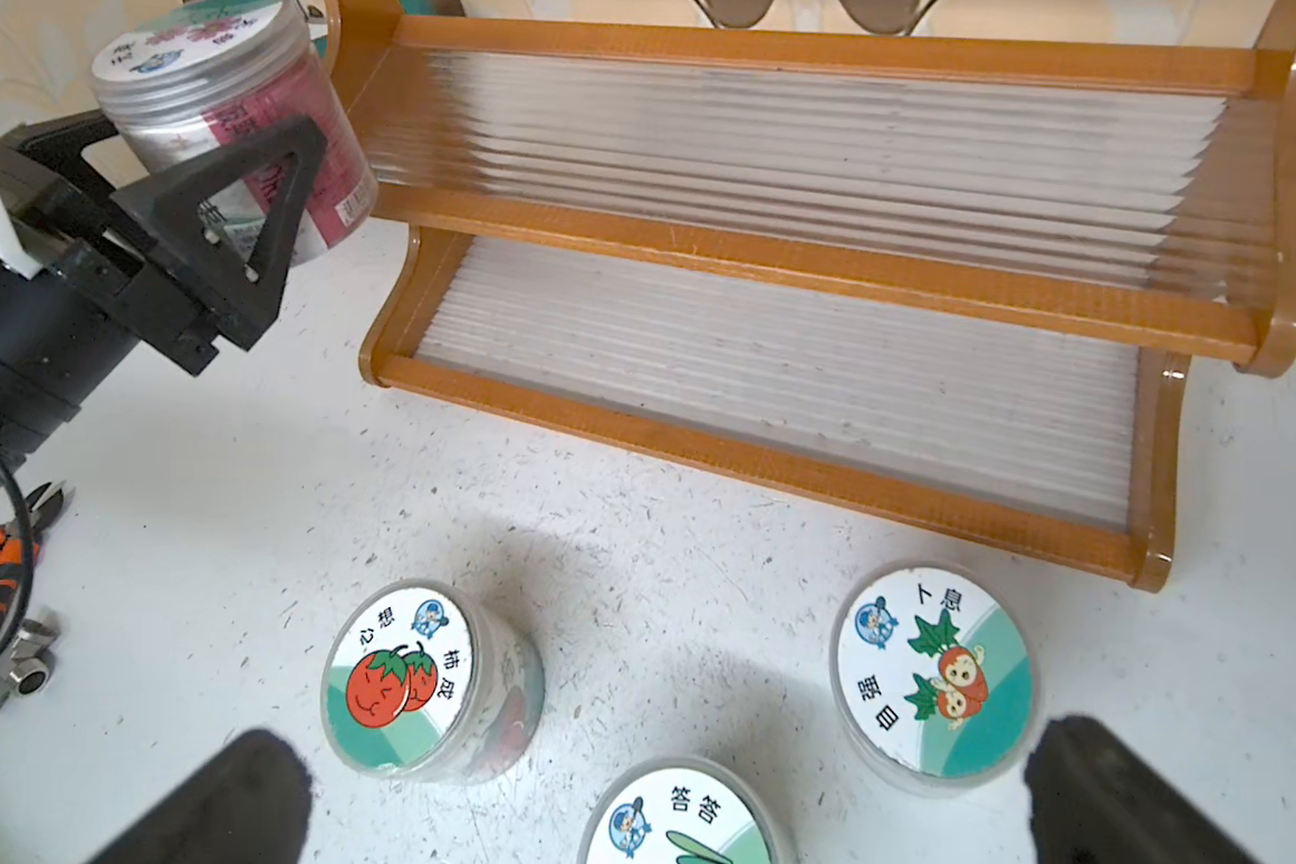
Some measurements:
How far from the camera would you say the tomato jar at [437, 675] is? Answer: Estimated at 0.350 m.
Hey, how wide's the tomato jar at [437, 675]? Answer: I'd estimate 0.108 m.
